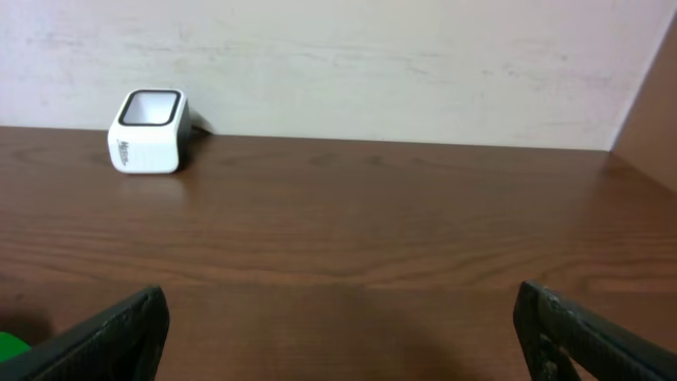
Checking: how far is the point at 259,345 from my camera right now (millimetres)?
Estimated at 265 millimetres.
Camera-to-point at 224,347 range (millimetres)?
The point at 224,347 sits about 261 millimetres away.
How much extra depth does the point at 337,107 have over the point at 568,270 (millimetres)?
Around 226 millimetres, I think.
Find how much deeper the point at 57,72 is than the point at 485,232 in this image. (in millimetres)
by 140 millimetres
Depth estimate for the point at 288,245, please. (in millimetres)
About 366 millimetres.
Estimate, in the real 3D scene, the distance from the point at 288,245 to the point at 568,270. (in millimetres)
It's about 297 millimetres.
